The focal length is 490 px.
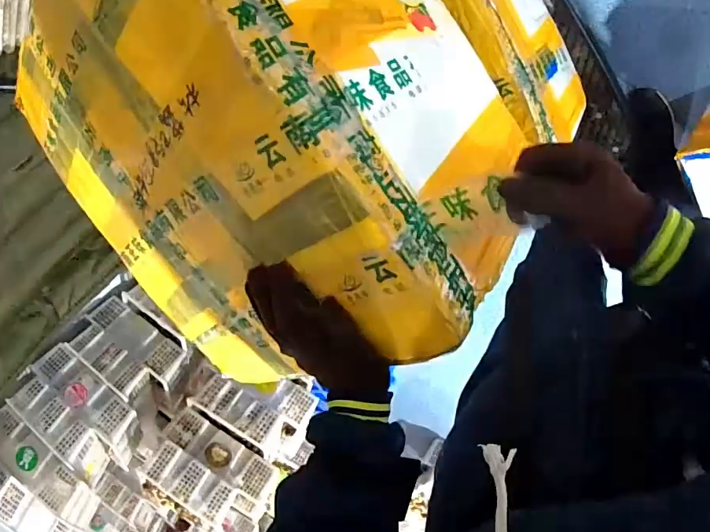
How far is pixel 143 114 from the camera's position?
39.1 centimetres

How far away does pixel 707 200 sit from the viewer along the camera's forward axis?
643 mm

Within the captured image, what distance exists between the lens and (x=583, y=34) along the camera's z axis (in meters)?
0.724

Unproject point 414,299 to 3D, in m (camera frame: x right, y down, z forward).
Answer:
(0.046, 0.026, 0.369)

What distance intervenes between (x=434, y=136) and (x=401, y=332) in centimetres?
17.3

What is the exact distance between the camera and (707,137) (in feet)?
2.002

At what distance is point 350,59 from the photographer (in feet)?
1.162

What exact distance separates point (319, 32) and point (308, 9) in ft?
0.077

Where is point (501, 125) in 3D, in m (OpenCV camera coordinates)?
(0.161, -0.163, 0.516)

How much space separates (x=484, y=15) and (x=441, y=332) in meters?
0.377

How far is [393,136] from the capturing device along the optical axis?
14.54 inches

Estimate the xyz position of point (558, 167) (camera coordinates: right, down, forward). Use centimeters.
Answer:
(13.5, -6.9, 30.3)

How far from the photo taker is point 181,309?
60.2cm

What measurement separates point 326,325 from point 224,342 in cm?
22.3

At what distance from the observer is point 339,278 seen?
393 mm

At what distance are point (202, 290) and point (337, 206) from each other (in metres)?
0.262

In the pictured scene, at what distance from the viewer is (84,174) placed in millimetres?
524

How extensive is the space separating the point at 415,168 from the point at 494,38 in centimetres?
25.9
